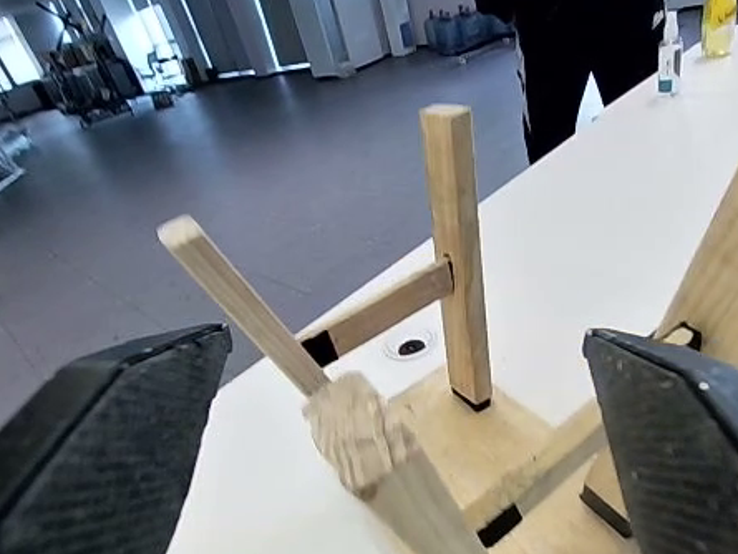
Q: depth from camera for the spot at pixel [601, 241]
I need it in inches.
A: Approximately 23.8 in
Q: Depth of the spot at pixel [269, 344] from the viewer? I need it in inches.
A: Approximately 8.2 in
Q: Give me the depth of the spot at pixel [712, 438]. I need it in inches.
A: Approximately 2.2 in
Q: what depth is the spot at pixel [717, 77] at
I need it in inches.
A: Approximately 38.7 in
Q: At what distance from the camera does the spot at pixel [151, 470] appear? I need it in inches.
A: Approximately 2.9 in
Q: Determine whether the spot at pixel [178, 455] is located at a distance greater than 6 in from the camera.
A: Nope
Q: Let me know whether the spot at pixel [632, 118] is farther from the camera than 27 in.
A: Yep
